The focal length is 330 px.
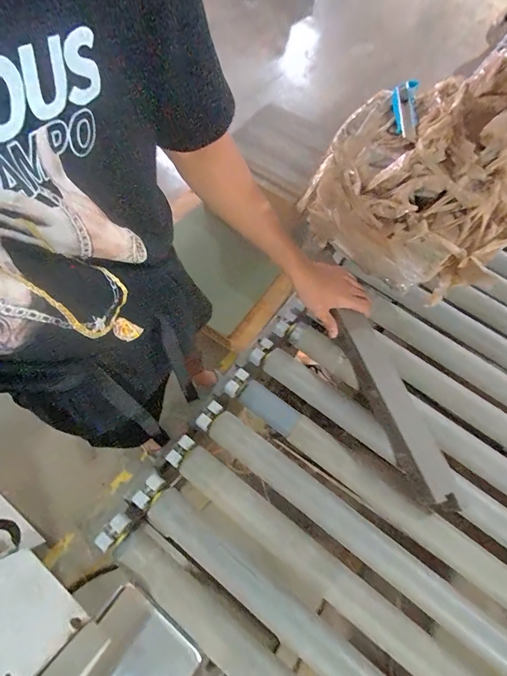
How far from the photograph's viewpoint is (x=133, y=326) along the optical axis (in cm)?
40.9

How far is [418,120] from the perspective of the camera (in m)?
0.519

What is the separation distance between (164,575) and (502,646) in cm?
46.6

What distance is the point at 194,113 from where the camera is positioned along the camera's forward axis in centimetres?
40.0

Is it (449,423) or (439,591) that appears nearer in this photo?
(439,591)

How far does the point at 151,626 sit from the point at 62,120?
0.562 metres

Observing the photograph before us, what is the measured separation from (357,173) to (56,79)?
430 millimetres

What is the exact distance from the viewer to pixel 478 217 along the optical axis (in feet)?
1.558

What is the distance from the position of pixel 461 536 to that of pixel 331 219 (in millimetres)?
553

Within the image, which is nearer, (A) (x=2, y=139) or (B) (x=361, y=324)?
(A) (x=2, y=139)

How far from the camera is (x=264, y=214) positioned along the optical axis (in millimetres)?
515

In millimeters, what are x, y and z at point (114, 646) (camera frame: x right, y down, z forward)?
(-168, 373, 397)

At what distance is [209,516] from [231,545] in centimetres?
5.2

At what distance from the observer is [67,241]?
0.286 meters

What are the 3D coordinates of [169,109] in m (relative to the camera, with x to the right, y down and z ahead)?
(-0.100, -0.272, 0.392)

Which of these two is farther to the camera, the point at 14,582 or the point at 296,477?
the point at 296,477

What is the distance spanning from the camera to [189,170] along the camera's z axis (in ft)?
1.598

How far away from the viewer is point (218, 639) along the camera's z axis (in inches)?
16.80

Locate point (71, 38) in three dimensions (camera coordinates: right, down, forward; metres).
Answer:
(-0.123, -0.203, 0.223)

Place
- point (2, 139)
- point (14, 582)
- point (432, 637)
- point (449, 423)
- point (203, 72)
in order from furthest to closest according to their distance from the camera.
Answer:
point (449, 423)
point (432, 637)
point (203, 72)
point (14, 582)
point (2, 139)

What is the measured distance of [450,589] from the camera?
46.8cm

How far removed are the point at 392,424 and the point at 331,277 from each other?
263 millimetres

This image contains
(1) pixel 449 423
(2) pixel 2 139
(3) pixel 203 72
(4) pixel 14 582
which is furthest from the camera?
(1) pixel 449 423
